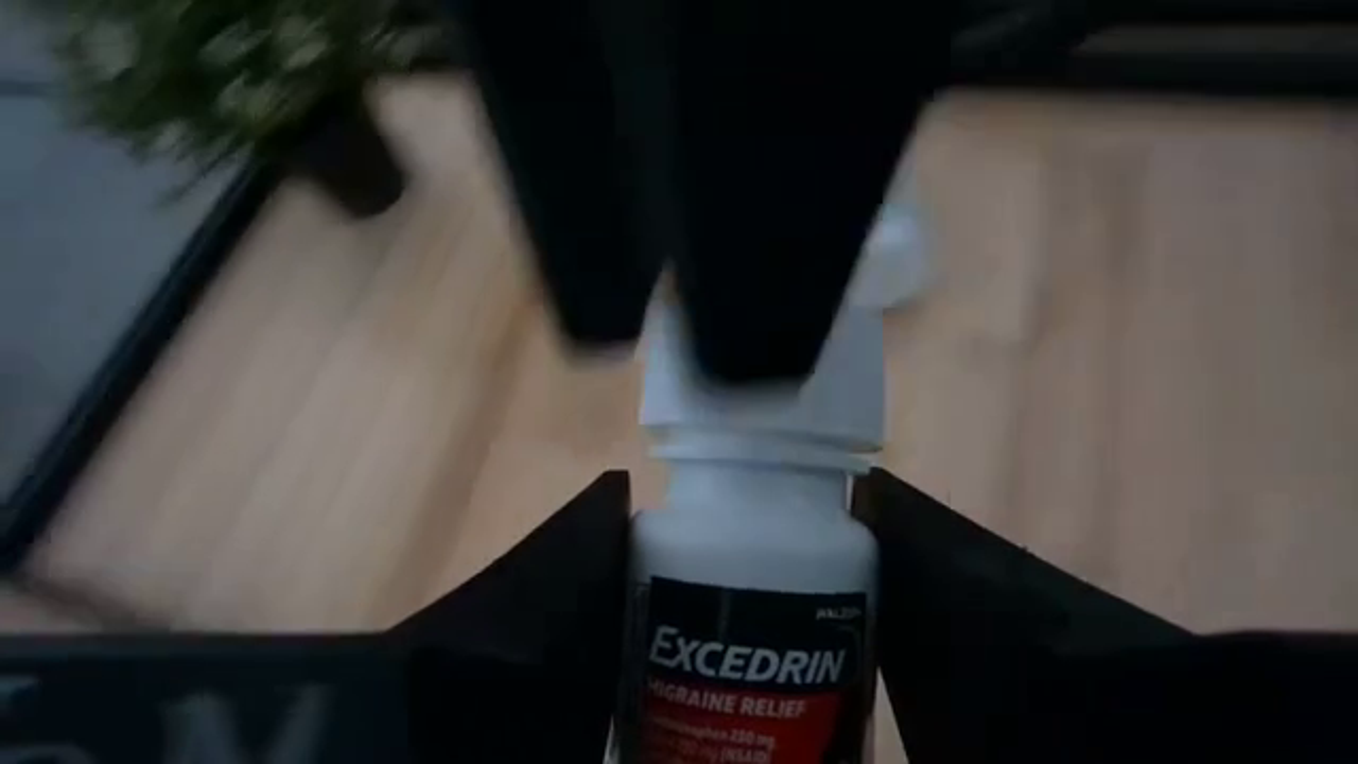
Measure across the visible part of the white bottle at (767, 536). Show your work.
Actual size ~ 3.0 cm
Endpoints: (632, 533), (874, 540)
Apparent size = sqrt((874 - 632)**2 + (540 - 533)**2) = 242 px
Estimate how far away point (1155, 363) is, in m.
0.319
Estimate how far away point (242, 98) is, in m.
0.340
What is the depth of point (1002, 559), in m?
0.075
